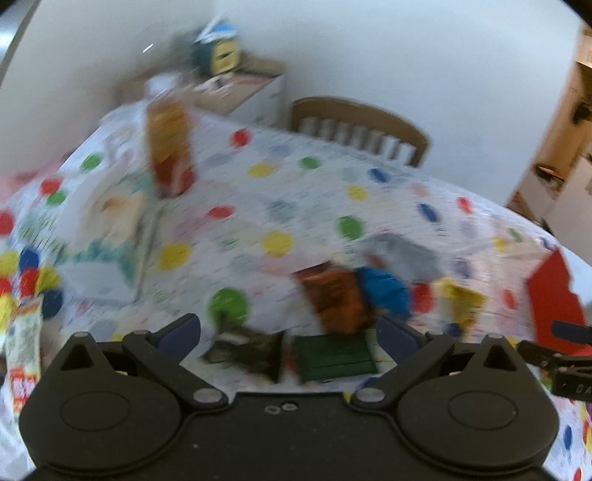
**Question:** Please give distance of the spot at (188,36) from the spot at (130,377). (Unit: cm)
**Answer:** 95.2

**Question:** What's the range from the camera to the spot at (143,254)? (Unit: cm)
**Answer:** 29.2

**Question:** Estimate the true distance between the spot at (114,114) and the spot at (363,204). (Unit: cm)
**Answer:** 40.8

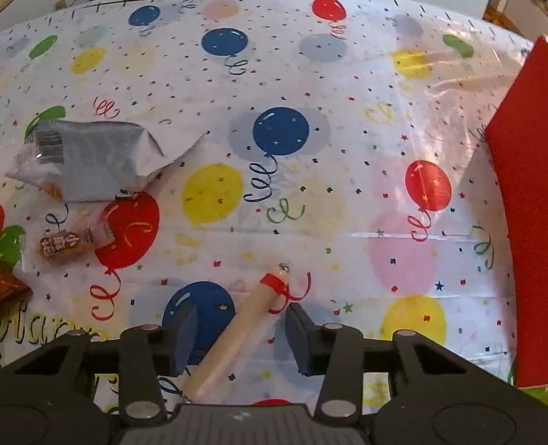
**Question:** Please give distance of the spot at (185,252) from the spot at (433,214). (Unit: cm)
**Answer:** 15.3

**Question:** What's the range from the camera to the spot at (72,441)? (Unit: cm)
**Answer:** 3.9

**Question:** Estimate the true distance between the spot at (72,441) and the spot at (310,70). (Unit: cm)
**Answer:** 27.9

